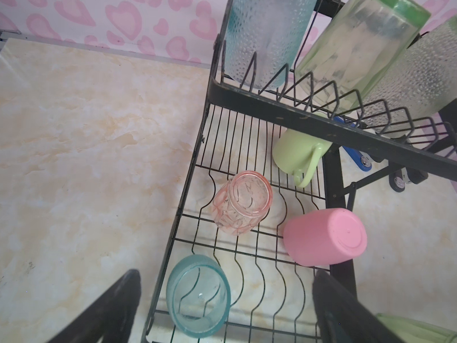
Prompt: Estimate how much forward motion is left before the fingertips draw level with the translucent blue tumbler seen at <197, 296>. Use millimeters. Roughly is fine. Answer in a sentence.
Response: In the pointing direction, the distance still to close between the jaws and the translucent blue tumbler seen at <197, 296> is 124 mm.

Prompt: Should the end effector go left or right so it's aligned with the translucent blue tumbler seen at <197, 296>? Answer in a sentence.
Response: The side of the gripper that the translucent blue tumbler seen at <197, 296> is on is the left.

Prompt: Measure how far the translucent blue tumbler seen at <197, 296> sits above or below the gripper's centerline in the wrist view. Use millimeters. Roughly is fine. Answer in a sentence.
Response: In the gripper frame, the vertical correction needed to align with the translucent blue tumbler seen at <197, 296> is 208 mm down.

